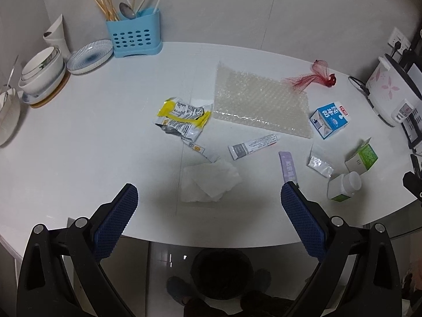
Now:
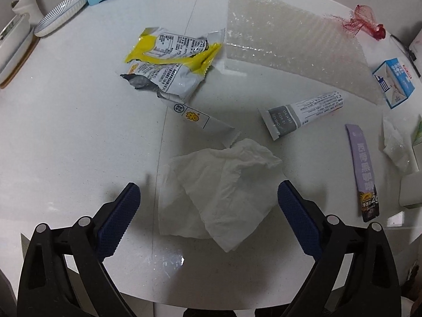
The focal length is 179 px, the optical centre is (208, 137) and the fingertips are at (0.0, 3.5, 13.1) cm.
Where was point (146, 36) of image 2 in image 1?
[168, 101]
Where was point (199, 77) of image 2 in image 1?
[200, 129]
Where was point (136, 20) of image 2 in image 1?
[153, 80]
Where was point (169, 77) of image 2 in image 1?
[186, 129]
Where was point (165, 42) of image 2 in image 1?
[181, 107]
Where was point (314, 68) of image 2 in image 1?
[262, 121]
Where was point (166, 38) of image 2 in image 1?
[181, 105]
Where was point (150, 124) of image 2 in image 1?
[175, 151]
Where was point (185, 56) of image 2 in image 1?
[193, 118]
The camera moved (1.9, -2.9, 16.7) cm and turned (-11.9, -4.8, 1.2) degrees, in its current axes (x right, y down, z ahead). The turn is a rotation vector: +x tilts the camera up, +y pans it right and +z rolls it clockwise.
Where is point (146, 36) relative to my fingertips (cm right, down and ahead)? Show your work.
Match in image 1: (168, 101)
Lens distortion: too large to triangulate
Depth: about 17.4 cm
Right of the camera: about -7.3 cm
Down from the camera: about -11.7 cm
From the fingertips = (right, down, depth) - fingertips = (-7.3, -11.7, 17.4) - (0.0, 3.5, 13.1) = (-7.3, -15.2, 4.3) cm
Would the fingertips close on that exact spot? no
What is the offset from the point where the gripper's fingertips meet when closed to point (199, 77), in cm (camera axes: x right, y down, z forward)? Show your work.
Match in image 1: (200, 129)
Lens distortion: too large to triangulate
Depth: about 14.7 cm
Right of the camera: about -0.8 cm
Down from the camera: about -5.2 cm
From the fingertips = (right, down, depth) - fingertips = (-0.8, -5.2, 14.7) - (0.0, 3.5, 13.1) = (-0.8, -8.7, 1.6) cm
Would the fingertips close on that exact spot? no
